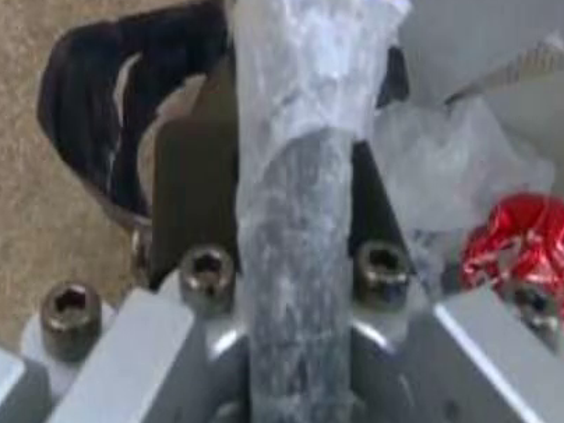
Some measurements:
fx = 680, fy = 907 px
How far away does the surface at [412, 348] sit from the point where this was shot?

9.9 centimetres.

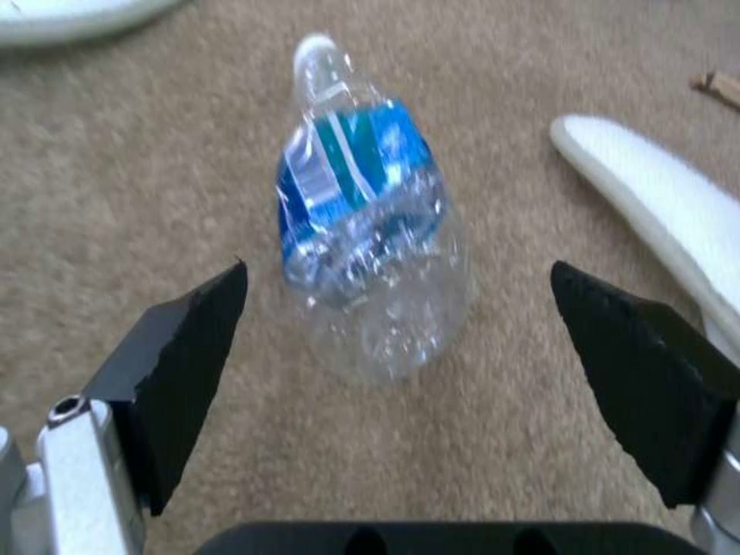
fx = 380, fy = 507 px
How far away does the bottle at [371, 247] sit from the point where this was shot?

17.0 centimetres.

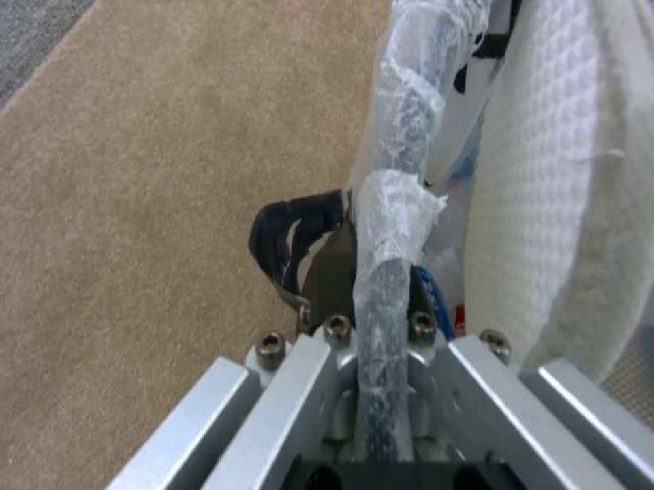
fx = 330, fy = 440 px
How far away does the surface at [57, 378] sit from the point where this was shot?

31.0 centimetres.

